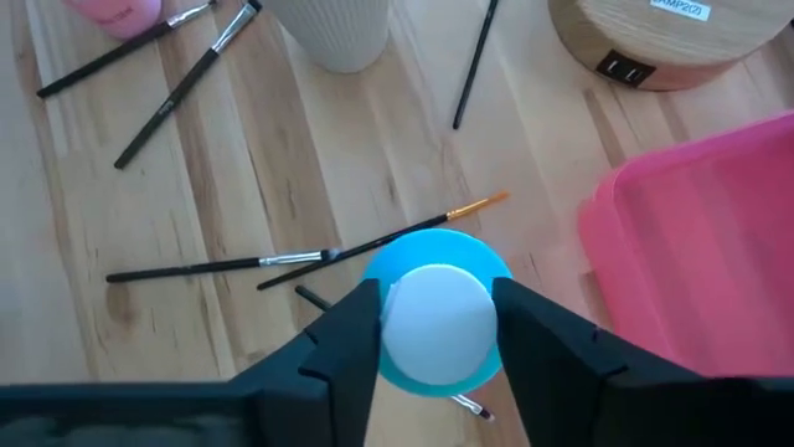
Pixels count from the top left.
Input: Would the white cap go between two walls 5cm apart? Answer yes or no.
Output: Yes.
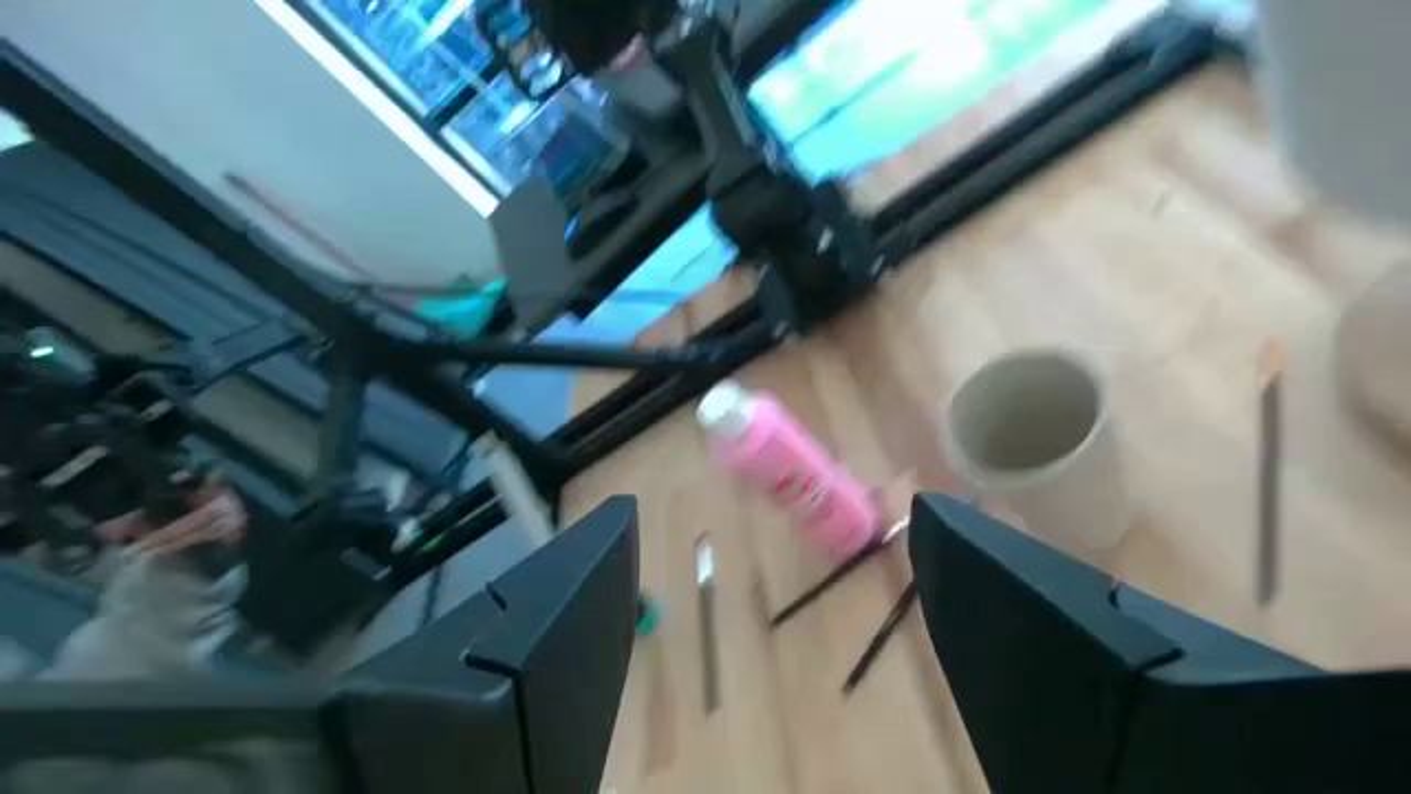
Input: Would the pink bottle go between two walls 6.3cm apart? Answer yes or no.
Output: Yes.
